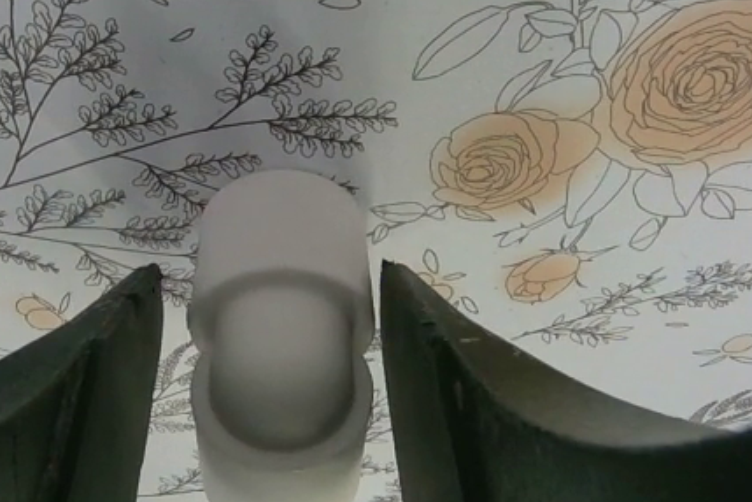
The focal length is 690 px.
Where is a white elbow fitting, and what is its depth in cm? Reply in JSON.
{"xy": [281, 306], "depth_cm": 12.1}
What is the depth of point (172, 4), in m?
0.122
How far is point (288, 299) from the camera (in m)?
0.122
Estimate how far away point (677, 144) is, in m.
0.141
